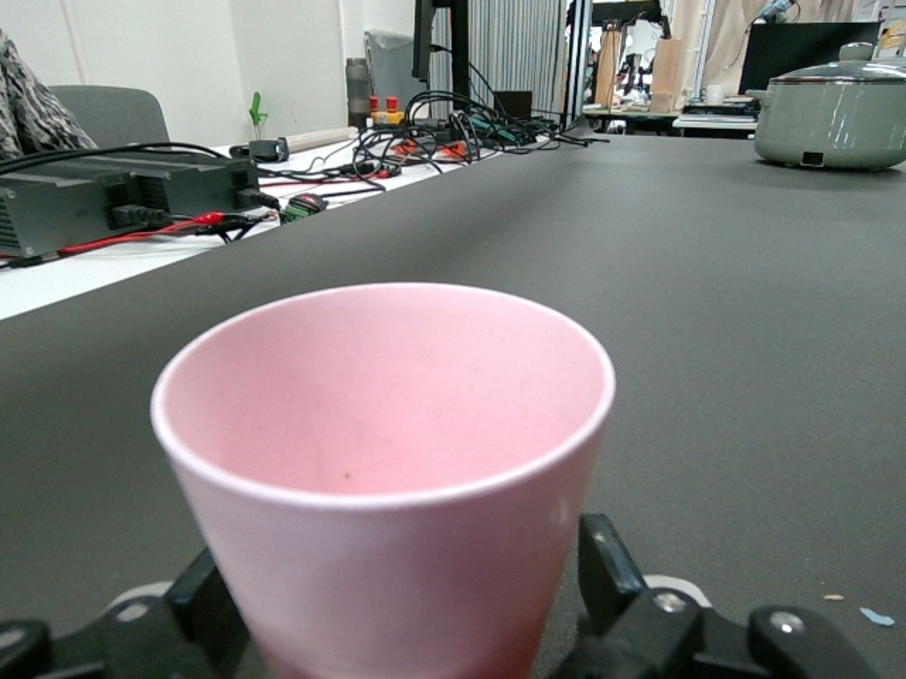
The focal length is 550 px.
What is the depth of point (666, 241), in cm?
49.4
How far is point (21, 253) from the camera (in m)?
0.44
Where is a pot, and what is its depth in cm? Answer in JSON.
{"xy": [835, 113], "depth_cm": 86.7}
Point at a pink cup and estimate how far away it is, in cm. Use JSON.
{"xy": [382, 446], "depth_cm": 14.2}
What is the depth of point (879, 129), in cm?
85.9
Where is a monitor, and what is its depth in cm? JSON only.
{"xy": [782, 48], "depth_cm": 253.2}
